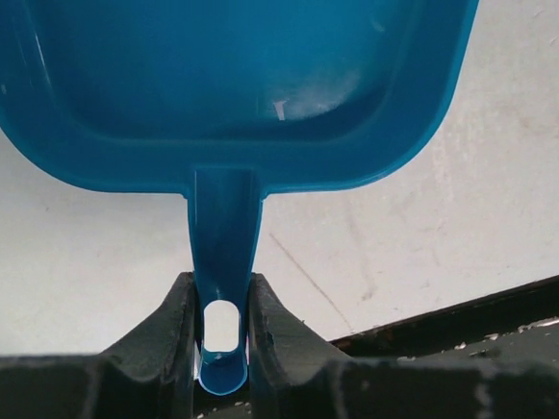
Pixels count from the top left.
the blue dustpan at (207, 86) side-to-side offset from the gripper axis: left: 6 millimetres
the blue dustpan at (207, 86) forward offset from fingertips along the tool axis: 30 millimetres
